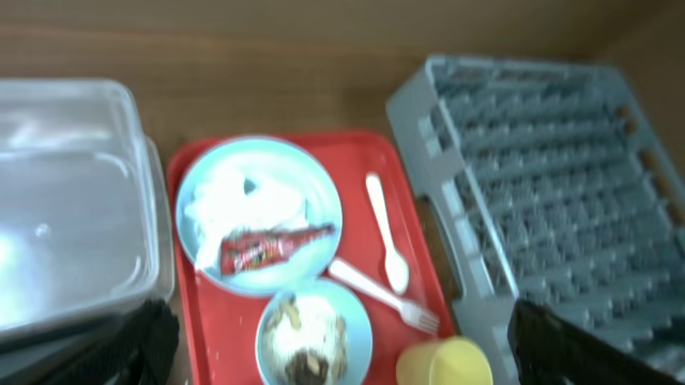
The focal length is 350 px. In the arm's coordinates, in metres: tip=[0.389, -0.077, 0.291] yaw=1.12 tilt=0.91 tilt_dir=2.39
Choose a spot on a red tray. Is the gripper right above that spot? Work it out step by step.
Red tray: at (353, 153)
Spot straight below the gripper: (239, 332)
Gap right in the image ≈ 0.128 m
Gap up in the image ≈ 0.236 m
Image right, in the arm's axes = (cos(yaw), sin(yaw)) = (cos(1.12), sin(1.12)) = (0.436, 0.900)
Image up, in the arm's axes = (-sin(yaw), cos(yaw)) = (-0.900, 0.436)
Move = gap right * image right + gap up * image up = 0.128 * (0.436, 0.900) + 0.236 * (-0.900, 0.436) = (-0.157, 0.218) m
Goal = tip + move = (0.389, -0.077) + (-0.157, 0.218) = (0.232, 0.141) m
Length of the move = sqrt((-0.157)^2 + 0.218^2) = 0.269 m
Lined up (within 0.02 m)? 0.269 >= 0.02, so no
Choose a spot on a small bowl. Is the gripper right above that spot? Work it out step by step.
Small bowl: at (346, 304)
Spot straight below the gripper: (239, 332)
Gap right in the image ≈ 0.110 m
Gap up in the image ≈ 0.031 m
Image right, in the arm's axes = (cos(yaw), sin(yaw)) = (cos(1.12), sin(1.12)) = (0.436, 0.900)
Image up, in the arm's axes = (-sin(yaw), cos(yaw)) = (-0.900, 0.436)
Move = gap right * image right + gap up * image up = 0.110 * (0.436, 0.900) + 0.031 * (-0.900, 0.436) = (0.020, 0.113) m
Goal = tip + move = (0.389, -0.077) + (0.020, 0.113) = (0.409, 0.036) m
Length of the move = sqrt(0.020^2 + 0.113^2) = 0.115 m
Lined up (within 0.02 m)? 0.115 >= 0.02, so no
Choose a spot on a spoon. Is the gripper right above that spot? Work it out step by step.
Spoon: at (396, 263)
Spot straight below the gripper: (239, 332)
Gap right in the image ≈ 0.184 m
Gap up in the image ≈ 0.084 m
Image right, in the arm's axes = (cos(yaw), sin(yaw)) = (cos(1.12), sin(1.12)) = (0.436, 0.900)
Image up, in the arm's axes = (-sin(yaw), cos(yaw)) = (-0.900, 0.436)
Move = gap right * image right + gap up * image up = 0.184 * (0.436, 0.900) + 0.084 * (-0.900, 0.436) = (0.005, 0.202) m
Goal = tip + move = (0.389, -0.077) + (0.005, 0.202) = (0.394, 0.125) m
Length of the move = sqrt(0.005^2 + 0.202^2) = 0.202 m
Lined up (within 0.02 m)? 0.202 >= 0.02, so no
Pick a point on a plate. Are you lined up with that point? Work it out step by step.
Plate: at (262, 155)
Spot straight below the gripper: (239, 332)
Gap right in the image ≈ 0.003 m
Gap up in the image ≈ 0.200 m
Image right, in the arm's axes = (cos(yaw), sin(yaw)) = (cos(1.12), sin(1.12)) = (0.436, 0.900)
Image up, in the arm's axes = (-sin(yaw), cos(yaw)) = (-0.900, 0.436)
Move = gap right * image right + gap up * image up = 0.003 * (0.436, 0.900) + 0.200 * (-0.900, 0.436) = (-0.179, 0.090) m
Goal = tip + move = (0.389, -0.077) + (-0.179, 0.090) = (0.210, 0.013) m
Length of the move = sqrt((-0.179)^2 + 0.090^2) = 0.200 m
Lined up (within 0.02 m)? 0.200 >= 0.02, so no
